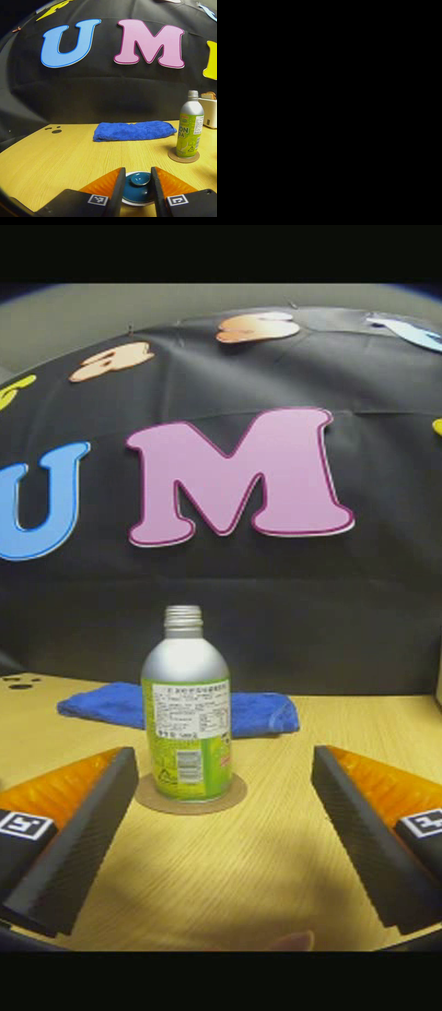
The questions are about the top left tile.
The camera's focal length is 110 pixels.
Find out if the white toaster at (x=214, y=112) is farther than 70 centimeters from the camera no
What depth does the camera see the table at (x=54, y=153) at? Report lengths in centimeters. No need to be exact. Roughly 30 centimeters.
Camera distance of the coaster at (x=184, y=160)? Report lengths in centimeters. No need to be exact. It's roughly 20 centimeters from the lens.
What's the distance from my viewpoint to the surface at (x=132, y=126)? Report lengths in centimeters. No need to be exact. It's about 46 centimeters away.
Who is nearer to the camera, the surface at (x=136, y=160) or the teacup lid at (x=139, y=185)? the teacup lid at (x=139, y=185)
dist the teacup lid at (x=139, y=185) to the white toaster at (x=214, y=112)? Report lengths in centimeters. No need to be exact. It comes to 55 centimeters.
